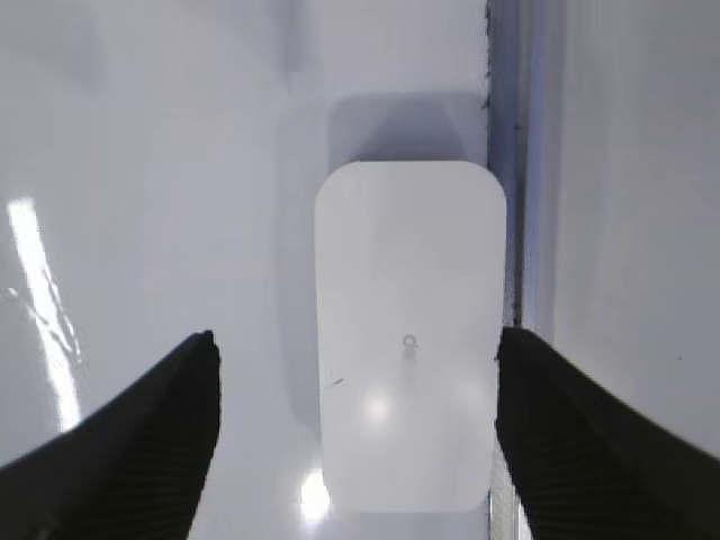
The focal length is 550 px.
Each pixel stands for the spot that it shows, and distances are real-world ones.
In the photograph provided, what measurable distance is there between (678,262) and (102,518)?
8.28 inches

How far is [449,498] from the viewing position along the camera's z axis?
8.22 inches

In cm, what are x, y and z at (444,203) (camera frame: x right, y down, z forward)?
(2.6, -1.5, 17.5)

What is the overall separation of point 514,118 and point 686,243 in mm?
83

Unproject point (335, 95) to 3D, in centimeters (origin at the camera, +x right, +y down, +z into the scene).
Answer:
(-0.9, -5.4, 19.2)

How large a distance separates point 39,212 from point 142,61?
0.069 m

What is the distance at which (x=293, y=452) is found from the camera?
0.233 meters

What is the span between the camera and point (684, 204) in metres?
0.205

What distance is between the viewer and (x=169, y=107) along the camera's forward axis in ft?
0.638

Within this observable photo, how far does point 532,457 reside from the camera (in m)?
0.102

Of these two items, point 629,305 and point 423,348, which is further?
point 629,305

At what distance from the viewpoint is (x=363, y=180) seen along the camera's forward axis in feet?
0.576

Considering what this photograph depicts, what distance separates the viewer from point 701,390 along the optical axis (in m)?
0.227

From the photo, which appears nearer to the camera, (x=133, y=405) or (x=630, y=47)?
(x=133, y=405)

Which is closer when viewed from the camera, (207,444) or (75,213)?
(207,444)

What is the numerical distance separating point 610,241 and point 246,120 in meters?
0.141

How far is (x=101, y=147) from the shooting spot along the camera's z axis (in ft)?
0.653

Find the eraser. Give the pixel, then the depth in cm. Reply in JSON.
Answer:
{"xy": [411, 339], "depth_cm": 18.5}
